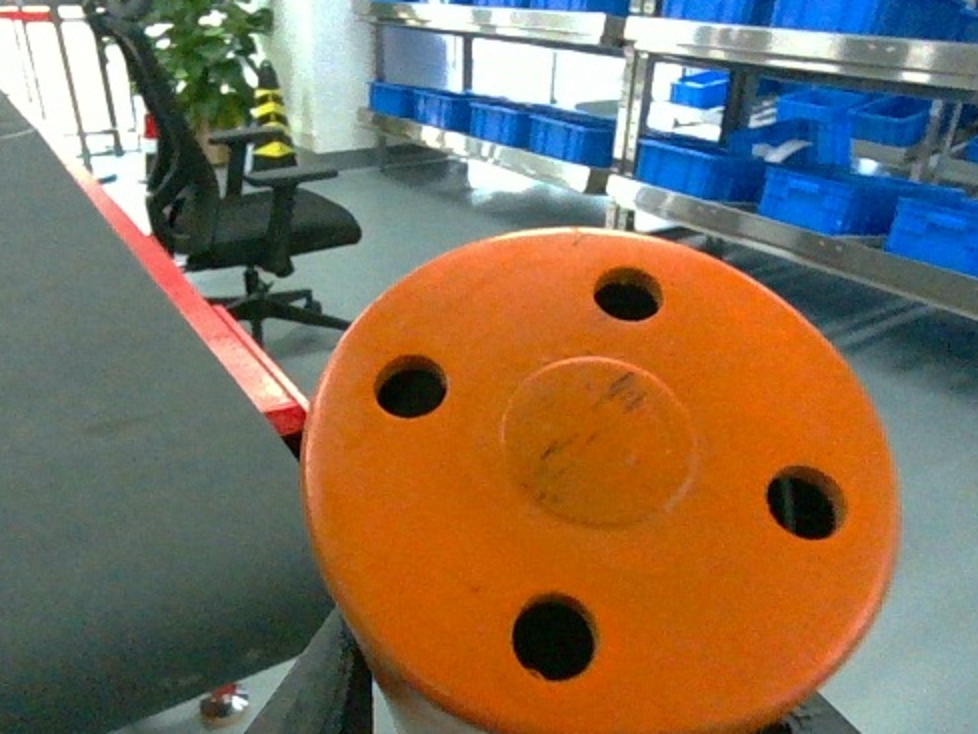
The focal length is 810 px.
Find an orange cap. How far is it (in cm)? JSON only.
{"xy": [597, 491], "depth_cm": 6.2}
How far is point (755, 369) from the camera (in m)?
0.07
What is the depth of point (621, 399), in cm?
6.3
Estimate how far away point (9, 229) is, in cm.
96.6
